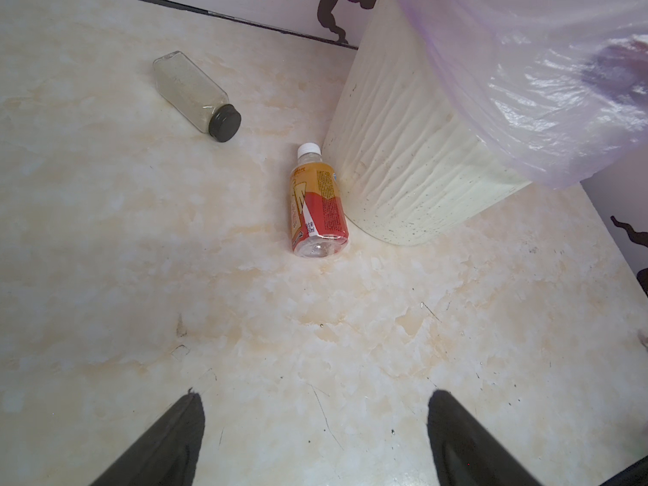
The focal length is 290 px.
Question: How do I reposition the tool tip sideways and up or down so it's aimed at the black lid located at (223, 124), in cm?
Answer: 10.4 cm left, then 5.7 cm up

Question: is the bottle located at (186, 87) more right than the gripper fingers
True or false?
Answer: false

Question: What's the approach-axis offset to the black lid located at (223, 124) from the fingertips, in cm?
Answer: around 30.7 cm

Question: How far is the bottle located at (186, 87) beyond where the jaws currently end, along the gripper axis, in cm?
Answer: around 31.7 cm

